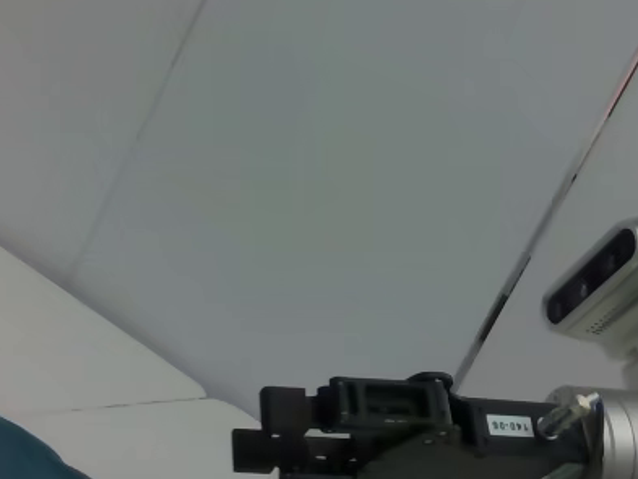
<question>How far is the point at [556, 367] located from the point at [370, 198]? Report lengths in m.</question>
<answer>0.207</answer>
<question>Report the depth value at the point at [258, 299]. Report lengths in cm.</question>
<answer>90.3</answer>
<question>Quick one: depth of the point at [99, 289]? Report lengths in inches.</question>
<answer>38.0</answer>
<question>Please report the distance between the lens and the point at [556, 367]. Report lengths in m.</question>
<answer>0.809</answer>
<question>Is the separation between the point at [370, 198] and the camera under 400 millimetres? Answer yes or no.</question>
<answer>No</answer>
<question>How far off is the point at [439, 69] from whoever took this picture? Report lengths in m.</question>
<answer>0.863</answer>
